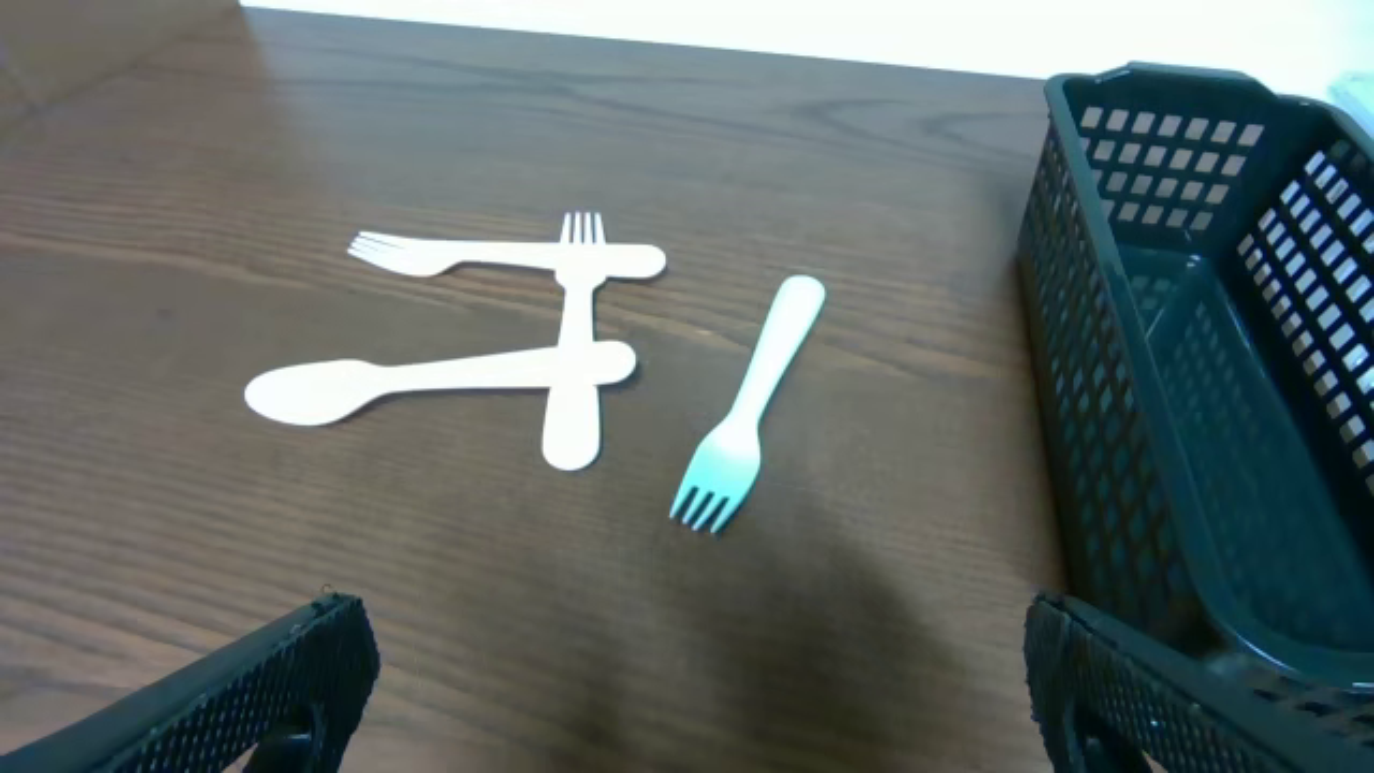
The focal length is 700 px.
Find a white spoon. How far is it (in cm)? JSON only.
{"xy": [312, 394], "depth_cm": 28.7}
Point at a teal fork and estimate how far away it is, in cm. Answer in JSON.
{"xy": [726, 460], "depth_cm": 27.0}
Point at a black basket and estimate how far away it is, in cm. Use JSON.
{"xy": [1194, 258], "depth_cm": 36.7}
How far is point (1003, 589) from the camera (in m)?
0.241
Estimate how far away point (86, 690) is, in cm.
21.3
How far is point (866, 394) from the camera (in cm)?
30.3
